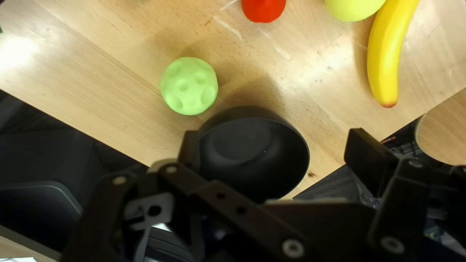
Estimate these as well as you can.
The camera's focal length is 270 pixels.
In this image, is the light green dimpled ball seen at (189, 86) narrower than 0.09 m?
Yes.

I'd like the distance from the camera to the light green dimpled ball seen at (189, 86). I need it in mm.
277 mm.

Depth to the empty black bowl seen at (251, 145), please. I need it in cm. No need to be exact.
40 cm.

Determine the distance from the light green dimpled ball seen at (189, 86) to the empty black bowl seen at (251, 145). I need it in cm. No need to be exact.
16 cm.

